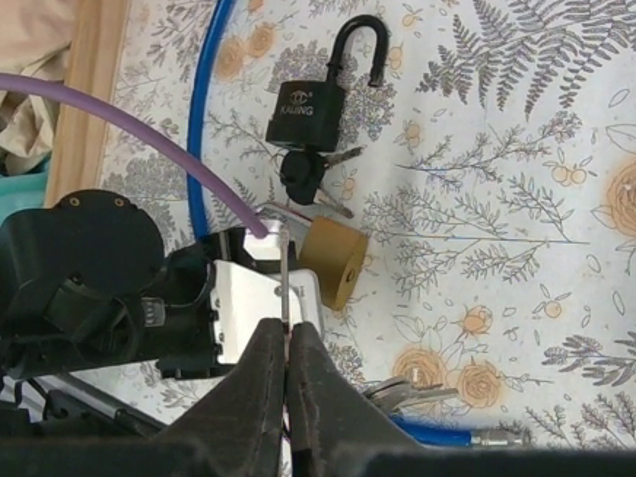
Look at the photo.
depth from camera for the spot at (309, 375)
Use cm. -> 10.3 centimeters
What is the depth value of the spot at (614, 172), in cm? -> 34.7 centimeters
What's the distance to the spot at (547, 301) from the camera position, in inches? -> 14.2 inches
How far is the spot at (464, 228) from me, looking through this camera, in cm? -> 39.9 centimeters
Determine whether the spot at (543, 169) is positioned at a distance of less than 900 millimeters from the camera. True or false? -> True
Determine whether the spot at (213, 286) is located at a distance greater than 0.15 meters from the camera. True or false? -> True
